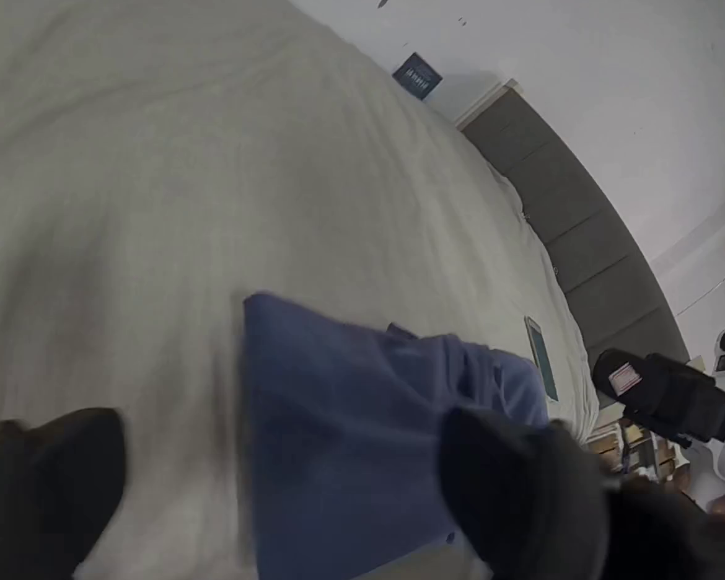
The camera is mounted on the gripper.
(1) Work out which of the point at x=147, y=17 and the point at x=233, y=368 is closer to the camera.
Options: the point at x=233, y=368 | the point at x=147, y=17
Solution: the point at x=233, y=368
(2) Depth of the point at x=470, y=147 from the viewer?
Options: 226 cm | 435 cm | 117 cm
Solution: 117 cm
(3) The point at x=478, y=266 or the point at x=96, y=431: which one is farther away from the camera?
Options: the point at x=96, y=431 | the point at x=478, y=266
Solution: the point at x=478, y=266
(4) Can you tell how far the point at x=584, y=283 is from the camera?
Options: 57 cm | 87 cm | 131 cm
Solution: 87 cm
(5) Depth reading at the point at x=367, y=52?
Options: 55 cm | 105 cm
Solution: 105 cm
